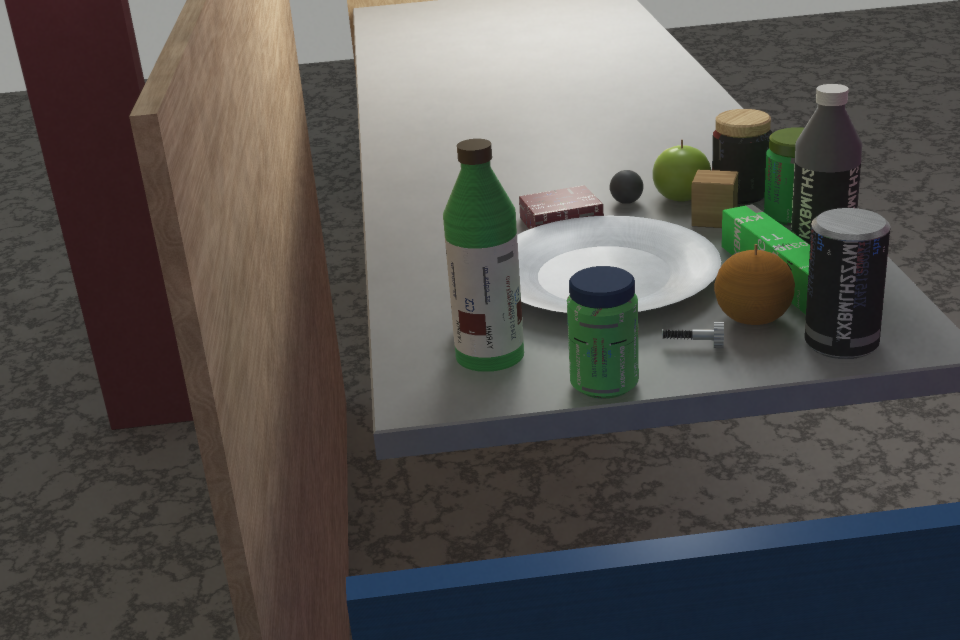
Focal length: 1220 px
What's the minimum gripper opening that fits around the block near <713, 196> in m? Close to 0.05 m.
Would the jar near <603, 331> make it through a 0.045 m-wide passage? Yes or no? No
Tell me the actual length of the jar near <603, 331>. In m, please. Approximately 0.11 m.
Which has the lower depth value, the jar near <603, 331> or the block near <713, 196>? The jar is closer to the camera.
